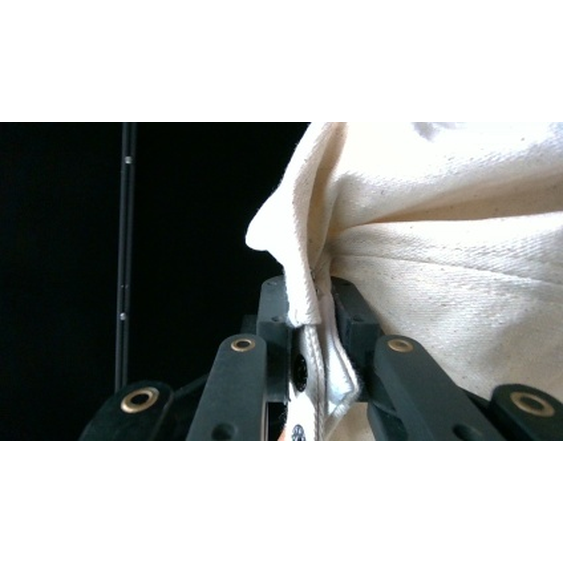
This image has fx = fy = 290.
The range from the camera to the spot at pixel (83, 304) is 947 mm.
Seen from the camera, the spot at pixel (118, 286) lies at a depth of 978 mm.
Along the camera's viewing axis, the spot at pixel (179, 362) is 1136 mm out.
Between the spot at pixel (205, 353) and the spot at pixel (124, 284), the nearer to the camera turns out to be the spot at pixel (124, 284).
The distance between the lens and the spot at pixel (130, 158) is 901 mm.
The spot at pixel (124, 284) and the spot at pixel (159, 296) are 125 mm apart.
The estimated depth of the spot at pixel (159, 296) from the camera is 1053 mm.
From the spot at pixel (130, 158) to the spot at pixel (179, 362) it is 746 mm.
